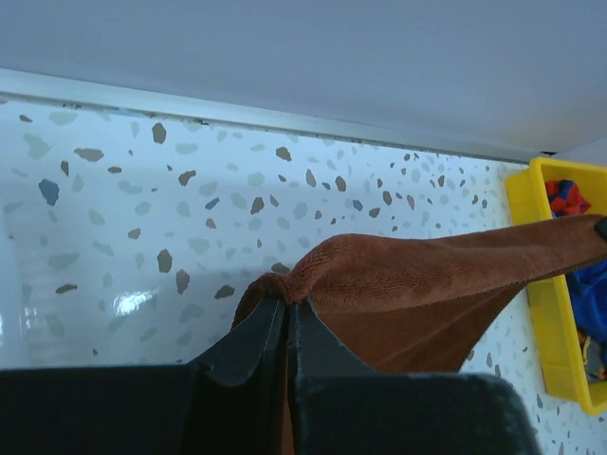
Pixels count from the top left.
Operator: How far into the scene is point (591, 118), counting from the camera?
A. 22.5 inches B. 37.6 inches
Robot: A. 22.5 inches
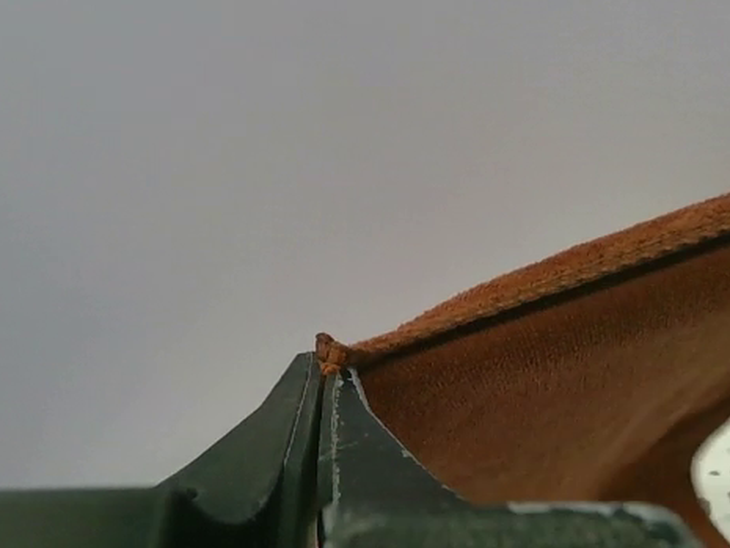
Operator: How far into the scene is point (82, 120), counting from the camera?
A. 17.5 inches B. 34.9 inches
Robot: A. 17.5 inches
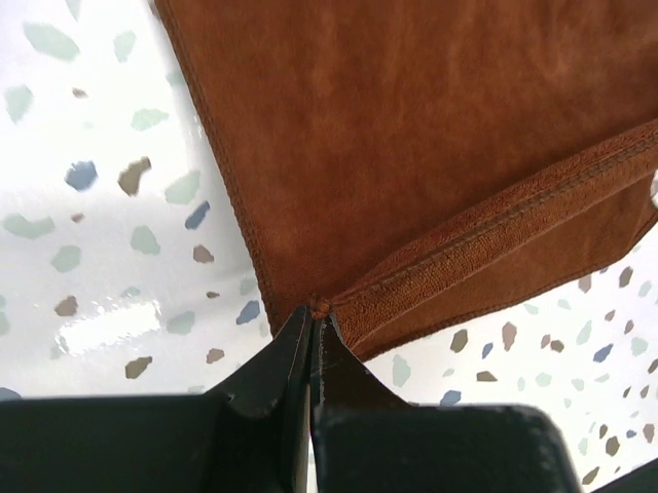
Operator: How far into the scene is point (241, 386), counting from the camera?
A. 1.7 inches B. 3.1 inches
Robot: B. 3.1 inches
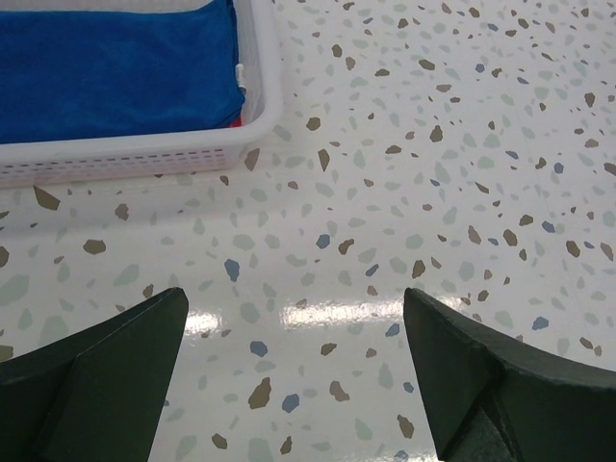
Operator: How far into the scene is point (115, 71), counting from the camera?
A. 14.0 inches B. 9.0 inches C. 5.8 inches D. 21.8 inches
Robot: A. 14.0 inches
